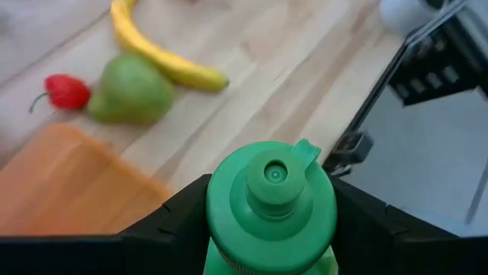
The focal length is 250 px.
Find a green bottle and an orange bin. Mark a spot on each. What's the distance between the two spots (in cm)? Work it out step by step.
Green bottle: at (271, 208), depth ≈ 7.2 cm
Orange bin: at (75, 192), depth ≈ 28.1 cm
Difference in the image plane ≈ 20.8 cm
Depth difference = 28.1 − 7.2 = 20.9 cm
Straight-line distance = √(difference in the image plane² + depth difference²) = √(20.8² + 20.9²) = 29.5 cm
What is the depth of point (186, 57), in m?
0.35
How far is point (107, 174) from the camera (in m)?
0.30
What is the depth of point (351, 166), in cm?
37.9
